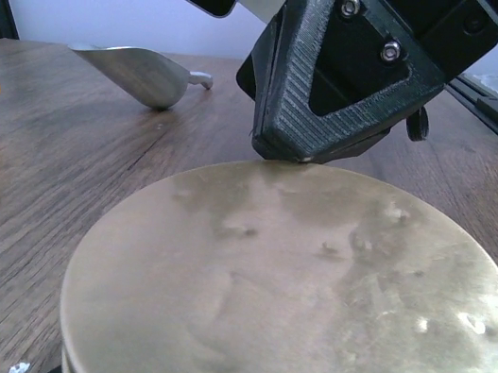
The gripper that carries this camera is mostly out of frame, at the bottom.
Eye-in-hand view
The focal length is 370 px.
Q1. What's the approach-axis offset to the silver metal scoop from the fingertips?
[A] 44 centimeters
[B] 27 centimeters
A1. B

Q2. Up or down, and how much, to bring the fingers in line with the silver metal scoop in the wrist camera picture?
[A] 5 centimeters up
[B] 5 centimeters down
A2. A

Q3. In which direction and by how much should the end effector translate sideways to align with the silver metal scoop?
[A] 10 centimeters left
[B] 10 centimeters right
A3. A

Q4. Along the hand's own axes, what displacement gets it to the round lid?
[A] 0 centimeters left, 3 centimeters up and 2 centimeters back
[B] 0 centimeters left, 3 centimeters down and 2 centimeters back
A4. A

